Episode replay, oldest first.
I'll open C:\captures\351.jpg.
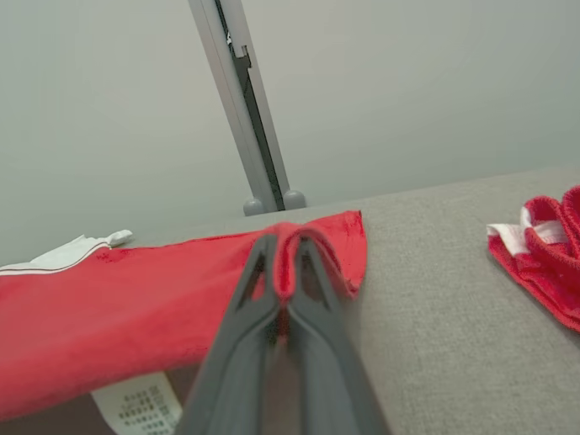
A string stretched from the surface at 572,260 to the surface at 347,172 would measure 0.520m.
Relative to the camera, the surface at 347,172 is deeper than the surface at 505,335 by 0.499m.
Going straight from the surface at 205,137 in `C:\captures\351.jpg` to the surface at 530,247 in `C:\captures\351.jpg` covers 0.561m.
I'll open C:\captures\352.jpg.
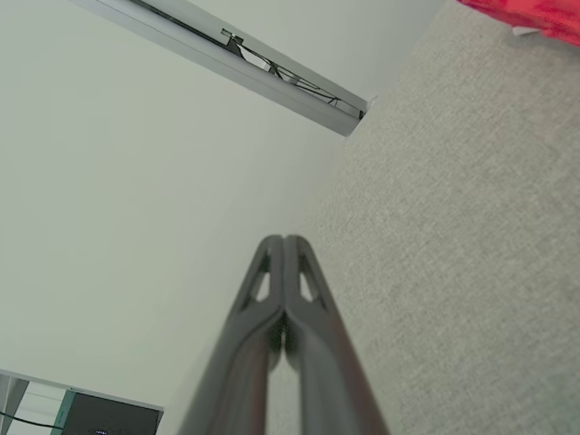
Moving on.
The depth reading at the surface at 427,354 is 0.188m.
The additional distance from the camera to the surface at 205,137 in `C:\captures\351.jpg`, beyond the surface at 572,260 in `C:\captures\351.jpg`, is 0.486m.
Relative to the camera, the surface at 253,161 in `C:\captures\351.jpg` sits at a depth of 0.739m.
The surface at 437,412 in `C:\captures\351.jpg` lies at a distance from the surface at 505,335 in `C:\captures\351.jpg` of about 0.066m.
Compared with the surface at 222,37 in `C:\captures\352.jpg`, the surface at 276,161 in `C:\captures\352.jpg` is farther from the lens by 0.118m.
